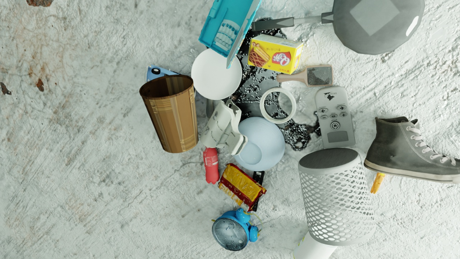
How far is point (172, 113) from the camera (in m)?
0.78
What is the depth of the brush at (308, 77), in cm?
78.5
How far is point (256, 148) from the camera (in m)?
0.83
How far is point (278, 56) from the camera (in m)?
0.73
